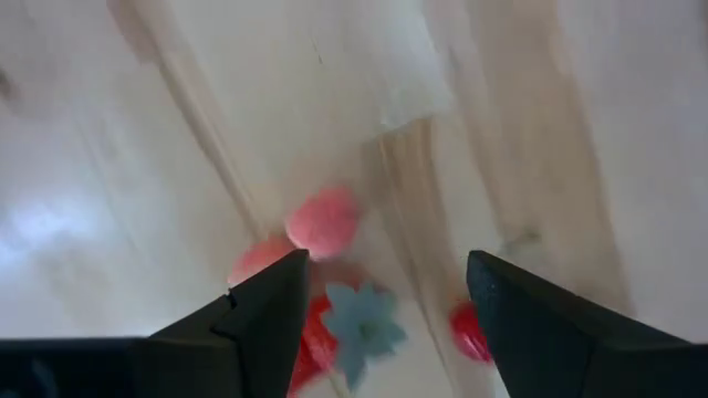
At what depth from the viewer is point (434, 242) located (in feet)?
0.522

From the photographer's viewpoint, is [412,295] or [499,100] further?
[412,295]

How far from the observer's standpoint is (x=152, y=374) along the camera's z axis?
0.037 metres

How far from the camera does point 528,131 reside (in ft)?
0.469

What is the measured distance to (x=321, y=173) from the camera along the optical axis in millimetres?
156

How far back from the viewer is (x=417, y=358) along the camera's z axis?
0.175 metres

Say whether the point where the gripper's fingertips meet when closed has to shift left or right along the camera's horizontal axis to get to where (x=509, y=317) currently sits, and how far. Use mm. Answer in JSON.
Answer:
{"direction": "right", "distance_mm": 25}

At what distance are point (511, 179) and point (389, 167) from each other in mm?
51

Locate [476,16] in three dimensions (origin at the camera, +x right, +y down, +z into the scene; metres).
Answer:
(0.045, -0.071, 0.134)

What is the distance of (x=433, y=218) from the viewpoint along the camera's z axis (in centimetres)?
15.6

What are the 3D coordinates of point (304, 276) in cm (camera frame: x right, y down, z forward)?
(-1.4, 2.0, 9.5)

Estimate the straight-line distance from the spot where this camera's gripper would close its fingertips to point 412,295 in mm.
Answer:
64

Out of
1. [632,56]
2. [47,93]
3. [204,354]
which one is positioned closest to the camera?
[204,354]

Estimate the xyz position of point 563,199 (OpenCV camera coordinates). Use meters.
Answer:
(0.086, -0.001, 0.149)

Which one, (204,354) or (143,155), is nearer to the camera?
(204,354)

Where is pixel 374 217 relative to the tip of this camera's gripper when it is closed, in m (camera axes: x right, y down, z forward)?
(-0.002, -0.013, 0.049)

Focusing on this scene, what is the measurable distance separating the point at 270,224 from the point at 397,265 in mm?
61

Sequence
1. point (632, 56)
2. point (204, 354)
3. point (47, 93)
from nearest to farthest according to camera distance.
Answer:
point (204, 354) < point (632, 56) < point (47, 93)

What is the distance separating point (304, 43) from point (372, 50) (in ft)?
0.089

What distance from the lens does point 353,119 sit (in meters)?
0.149

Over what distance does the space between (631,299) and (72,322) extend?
277 millimetres

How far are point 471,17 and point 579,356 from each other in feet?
0.399

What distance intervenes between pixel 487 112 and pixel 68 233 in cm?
20.4

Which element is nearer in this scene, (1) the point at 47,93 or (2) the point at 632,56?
(2) the point at 632,56

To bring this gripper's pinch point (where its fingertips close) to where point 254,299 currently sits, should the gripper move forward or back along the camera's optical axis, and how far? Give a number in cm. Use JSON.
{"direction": "back", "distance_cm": 3.8}

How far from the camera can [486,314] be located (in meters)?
0.094

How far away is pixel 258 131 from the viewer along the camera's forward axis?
6.04 inches
